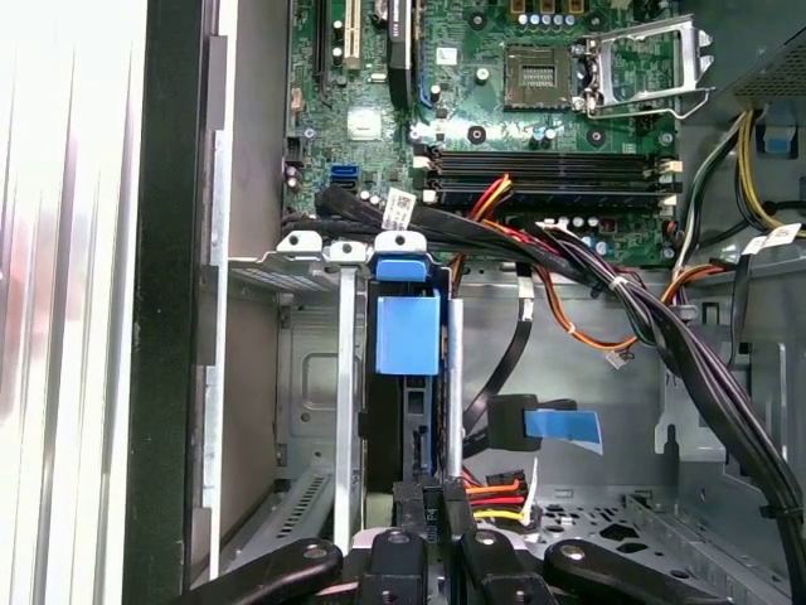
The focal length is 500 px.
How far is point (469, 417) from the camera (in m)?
0.26
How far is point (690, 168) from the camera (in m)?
0.32
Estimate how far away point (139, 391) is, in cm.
15.1
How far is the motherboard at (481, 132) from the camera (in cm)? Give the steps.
Actual span ≈ 24.2 cm
Endpoints: (287, 132), (675, 132)
Span in pixels = 675 − 287 = 388 px
Depth = focal length × actual span / span in pixels = 500 × 24.2 / 388 = 31.2 cm
